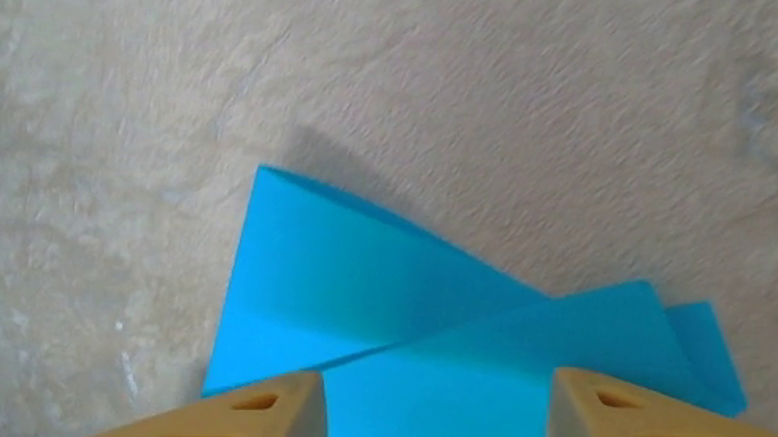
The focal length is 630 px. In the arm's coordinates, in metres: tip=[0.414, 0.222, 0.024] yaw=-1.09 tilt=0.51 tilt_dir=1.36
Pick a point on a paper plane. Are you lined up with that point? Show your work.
Paper plane: at (405, 288)
Going straight down, the gripper lands at: (463, 370)
Error right in the image ~ -0.010 m
Error up in the image ~ 0.013 m
Image right, in the arm's axes = (cos(yaw), sin(yaw)) = (cos(-1.09), sin(-1.09)) = (0.462, -0.887)
Image up, in the arm's axes = (-sin(yaw), cos(yaw)) = (0.887, 0.462)
Move = error right * image right + error up * image up = -0.010 * (0.462, -0.887) + 0.013 * (0.887, 0.462) = (0.007, 0.015) m
Goal = tip + move = (0.414, 0.222) + (0.007, 0.015) = (0.421, 0.237) m
Distance to move = sqrt(0.007**2 + 0.015**2) = 0.017 m
Lined up (within 0.02 m)? 0.017 < 0.02, so yes
